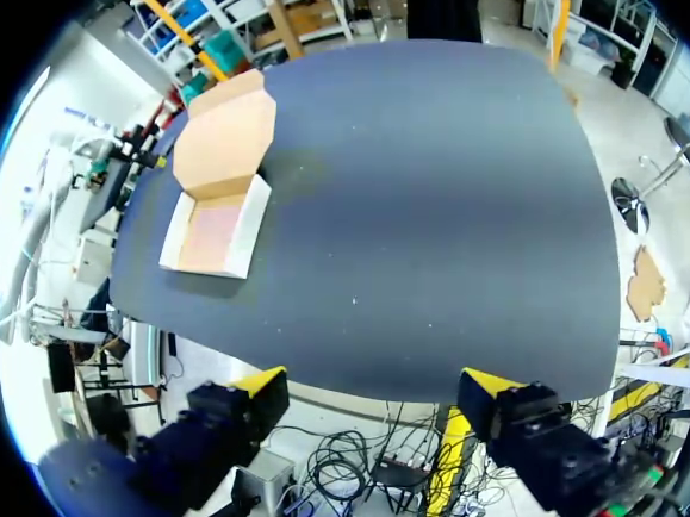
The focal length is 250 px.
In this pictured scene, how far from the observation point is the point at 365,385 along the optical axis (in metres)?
0.245

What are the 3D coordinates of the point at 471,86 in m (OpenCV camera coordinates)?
(0.206, -0.305, 0.315)

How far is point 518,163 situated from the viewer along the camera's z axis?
10.06 inches

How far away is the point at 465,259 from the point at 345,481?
103.0 centimetres

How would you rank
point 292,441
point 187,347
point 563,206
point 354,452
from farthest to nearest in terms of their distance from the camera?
1. point 187,347
2. point 292,441
3. point 354,452
4. point 563,206

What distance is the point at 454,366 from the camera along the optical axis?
0.727 ft

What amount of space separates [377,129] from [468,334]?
0.305 m

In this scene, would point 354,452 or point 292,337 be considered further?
point 354,452

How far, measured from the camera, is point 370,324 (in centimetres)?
26.2

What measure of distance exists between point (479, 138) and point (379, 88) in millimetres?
203

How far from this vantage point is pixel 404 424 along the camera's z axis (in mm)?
767

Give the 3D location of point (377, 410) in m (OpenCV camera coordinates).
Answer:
(0.112, 0.578, 0.822)

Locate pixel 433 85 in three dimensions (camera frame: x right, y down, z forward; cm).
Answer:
(14.2, -30.6, 33.8)

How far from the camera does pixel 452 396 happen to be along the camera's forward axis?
21.3cm

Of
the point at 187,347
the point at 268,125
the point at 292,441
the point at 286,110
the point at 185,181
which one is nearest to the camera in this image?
the point at 268,125

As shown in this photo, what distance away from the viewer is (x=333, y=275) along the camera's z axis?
0.953 ft

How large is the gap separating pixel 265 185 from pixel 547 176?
40.0cm

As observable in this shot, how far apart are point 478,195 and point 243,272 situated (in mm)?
319

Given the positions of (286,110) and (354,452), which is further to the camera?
(354,452)

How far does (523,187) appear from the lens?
24.6cm

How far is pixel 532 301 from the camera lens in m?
0.211

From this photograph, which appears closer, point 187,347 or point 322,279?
point 322,279

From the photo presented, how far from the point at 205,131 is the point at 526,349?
55.9 centimetres
